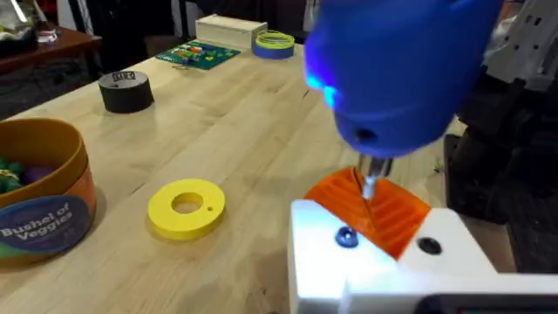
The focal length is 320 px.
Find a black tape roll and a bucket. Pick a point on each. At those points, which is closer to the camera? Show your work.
Black tape roll: at (125, 90), depth ≈ 55.2 cm
Bucket: at (44, 205), depth ≈ 28.0 cm
Compare the depths: 28.0 < 55.2
Closer to the camera: bucket
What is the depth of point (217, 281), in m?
0.31
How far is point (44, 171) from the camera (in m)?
0.36
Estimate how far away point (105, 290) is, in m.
0.30
